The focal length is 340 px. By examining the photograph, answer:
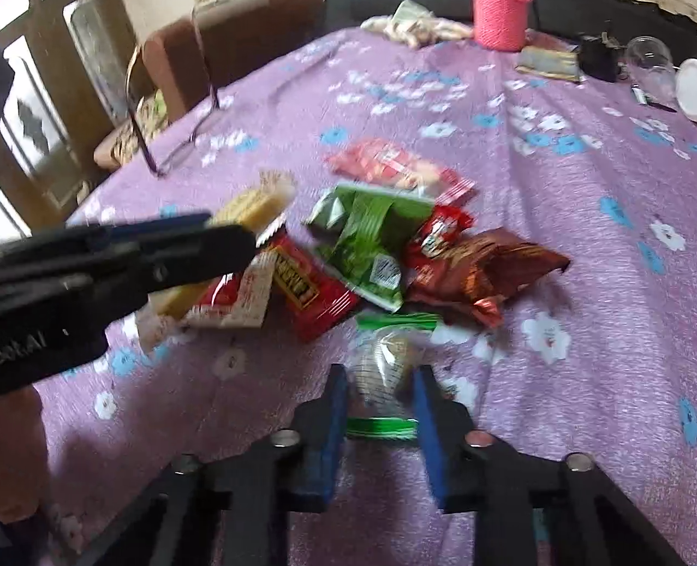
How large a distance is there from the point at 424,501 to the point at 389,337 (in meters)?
0.07

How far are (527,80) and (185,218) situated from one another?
1.185ft

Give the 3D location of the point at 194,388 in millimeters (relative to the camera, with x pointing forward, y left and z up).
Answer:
(150, 78, -52)

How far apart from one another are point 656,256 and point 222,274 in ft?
0.72

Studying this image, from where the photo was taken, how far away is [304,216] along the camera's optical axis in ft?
0.68

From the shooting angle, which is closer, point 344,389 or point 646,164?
point 344,389

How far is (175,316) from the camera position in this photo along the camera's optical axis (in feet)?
0.37

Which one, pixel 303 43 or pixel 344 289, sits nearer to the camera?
pixel 344 289

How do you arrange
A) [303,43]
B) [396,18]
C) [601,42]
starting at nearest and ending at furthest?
[601,42] < [396,18] < [303,43]

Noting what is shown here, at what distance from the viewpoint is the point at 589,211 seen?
0.15m

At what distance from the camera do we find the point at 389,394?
12.0 centimetres

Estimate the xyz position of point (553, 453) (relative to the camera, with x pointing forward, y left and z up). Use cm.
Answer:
(9.8, -7.6, -6.5)

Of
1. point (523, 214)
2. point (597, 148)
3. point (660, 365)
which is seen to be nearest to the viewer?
point (660, 365)

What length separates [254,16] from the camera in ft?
3.58

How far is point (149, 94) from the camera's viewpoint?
2283 mm

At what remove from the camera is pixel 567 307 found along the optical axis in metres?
0.13

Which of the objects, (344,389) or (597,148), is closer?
(344,389)

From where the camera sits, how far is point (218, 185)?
25.5cm

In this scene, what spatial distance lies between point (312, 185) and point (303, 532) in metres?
0.20

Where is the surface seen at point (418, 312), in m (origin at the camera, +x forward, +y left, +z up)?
(0.148, -0.032, -0.013)

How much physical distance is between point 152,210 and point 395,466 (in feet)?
0.92

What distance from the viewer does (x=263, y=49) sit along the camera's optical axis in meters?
1.24

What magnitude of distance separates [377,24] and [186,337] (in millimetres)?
575
